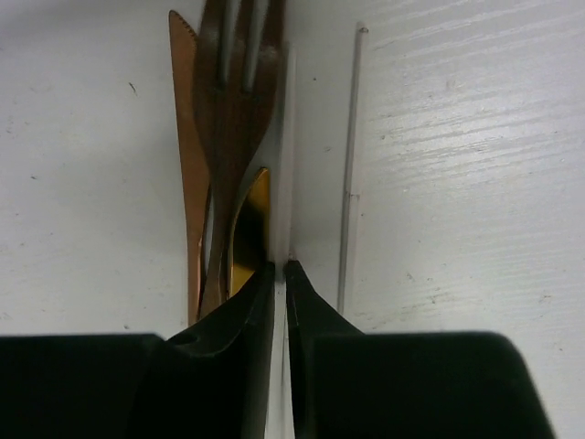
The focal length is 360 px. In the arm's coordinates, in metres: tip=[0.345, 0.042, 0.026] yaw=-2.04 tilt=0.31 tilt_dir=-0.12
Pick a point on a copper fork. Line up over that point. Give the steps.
Copper fork: pixel (232, 113)
Spot straight below the gripper: (282, 266)
Error right in the picture ≈ -0.013 m
Error up in the picture ≈ 0.065 m
Picture right, in the arm's axes = (cos(yaw), sin(yaw)) = (cos(-2.04), sin(-2.04)) = (-0.452, -0.892)
Picture up, in the arm's axes = (-sin(yaw), cos(yaw)) = (0.892, -0.452)
Move = error right · picture right + error up · picture up = -0.013 · (-0.452, -0.892) + 0.065 · (0.892, -0.452) = (0.064, -0.018) m
Target = tip + move = (0.345, 0.042) + (0.064, -0.018) = (0.409, 0.024) m
Length of the move = √(0.064² + (-0.018)²) = 0.066 m
Lined up to begin with (within 0.02 m)? 0.066 ≥ 0.02, so no
